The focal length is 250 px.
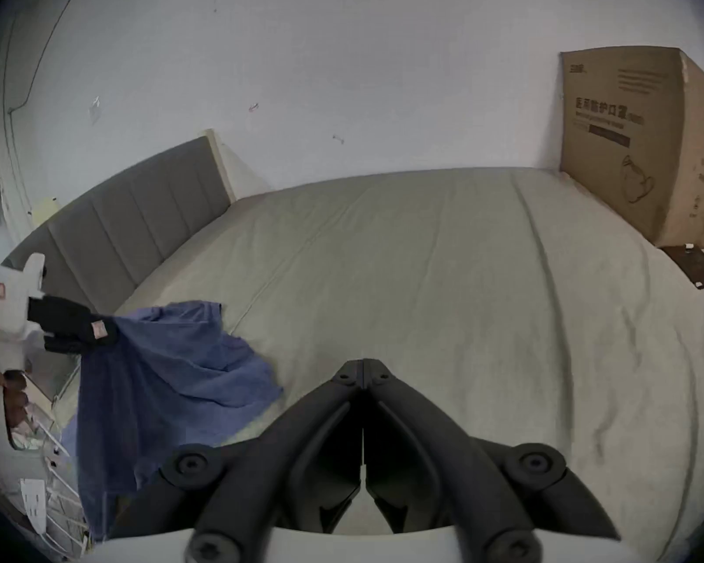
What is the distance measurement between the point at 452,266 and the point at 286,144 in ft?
2.876

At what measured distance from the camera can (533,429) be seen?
0.591ft

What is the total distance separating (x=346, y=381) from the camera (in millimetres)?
92

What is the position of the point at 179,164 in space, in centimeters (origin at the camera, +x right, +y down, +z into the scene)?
(-68.6, -44.1, 74.9)

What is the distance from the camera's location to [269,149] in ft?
3.091

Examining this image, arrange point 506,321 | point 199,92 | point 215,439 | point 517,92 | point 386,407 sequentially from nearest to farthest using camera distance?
point 386,407, point 215,439, point 506,321, point 517,92, point 199,92

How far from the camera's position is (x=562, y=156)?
67.2 cm

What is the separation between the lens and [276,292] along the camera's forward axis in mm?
447

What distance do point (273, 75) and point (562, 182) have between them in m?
1.157

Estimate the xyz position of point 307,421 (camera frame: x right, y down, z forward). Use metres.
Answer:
(-0.014, 0.043, 0.069)

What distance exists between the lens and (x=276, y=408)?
269mm

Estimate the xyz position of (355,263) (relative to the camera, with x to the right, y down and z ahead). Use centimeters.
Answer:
(0.7, -3.4, 46.8)

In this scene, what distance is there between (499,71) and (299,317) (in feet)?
3.346

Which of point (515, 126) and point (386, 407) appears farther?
point (515, 126)

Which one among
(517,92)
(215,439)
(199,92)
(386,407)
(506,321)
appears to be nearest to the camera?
(386,407)

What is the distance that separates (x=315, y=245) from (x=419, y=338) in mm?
337

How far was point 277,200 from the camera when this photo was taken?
0.905 metres

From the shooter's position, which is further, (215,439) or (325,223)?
(325,223)

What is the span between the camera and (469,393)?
0.237m

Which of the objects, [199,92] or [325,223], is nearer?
[325,223]

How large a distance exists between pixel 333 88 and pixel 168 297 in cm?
88.4

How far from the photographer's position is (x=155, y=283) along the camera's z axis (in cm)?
60.1

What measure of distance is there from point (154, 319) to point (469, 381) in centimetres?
59.9
